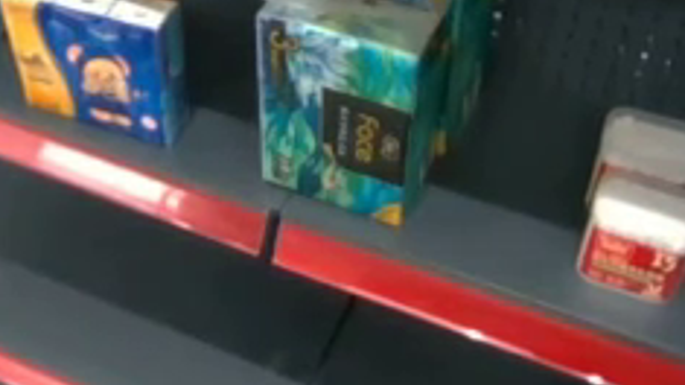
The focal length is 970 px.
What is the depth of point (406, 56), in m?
0.677
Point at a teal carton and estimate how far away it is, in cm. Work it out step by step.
Position in the image: (354, 62)
Endpoints: (261, 68), (438, 105)
Apparent size = sqrt((438 - 261)^2 + (105 - 68)^2) = 181 px
True size ≈ 13.8 cm
Depth = focal length * true size / apparent size = 970 * 13.8 / 181 = 74.0 cm
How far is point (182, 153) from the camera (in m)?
0.854
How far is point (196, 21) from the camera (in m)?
1.020
